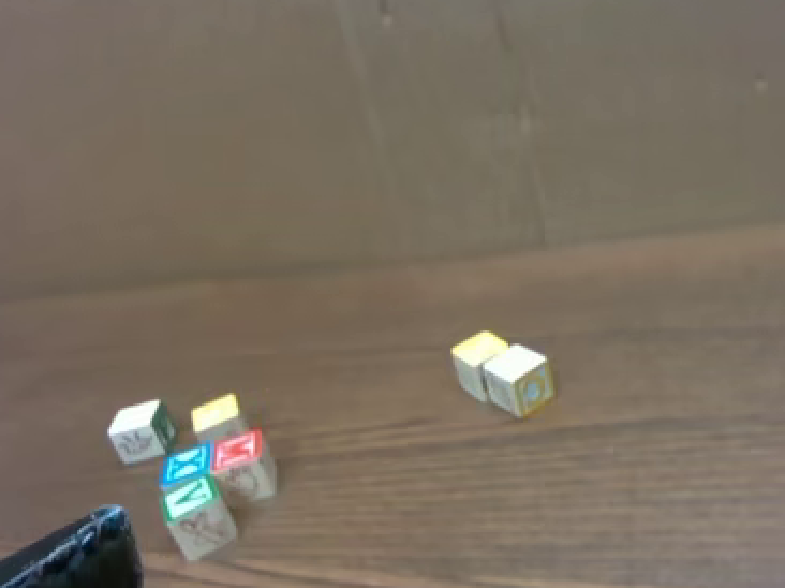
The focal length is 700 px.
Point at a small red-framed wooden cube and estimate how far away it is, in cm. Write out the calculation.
Pixel: (245, 466)
Edge pixels: (233, 438), (253, 499)
Apparent span = √((253 - 233)² + (499 - 438)²) = 64 px
Physical span ≈ 3.9 cm
Depth = focal length · physical span / apparent span = 700 · 3.9 / 64 = 42.7 cm
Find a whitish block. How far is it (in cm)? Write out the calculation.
Pixel: (198, 516)
Edge pixels: (182, 486), (214, 549)
Apparent span = √((214 - 182)² + (549 - 486)²) = 71 px
Physical span ≈ 4.0 cm
Depth = focal length · physical span / apparent span = 700 · 4.0 / 71 = 39.4 cm
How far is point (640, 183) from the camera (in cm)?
60.8
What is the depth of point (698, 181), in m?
0.593
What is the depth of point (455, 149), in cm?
64.2
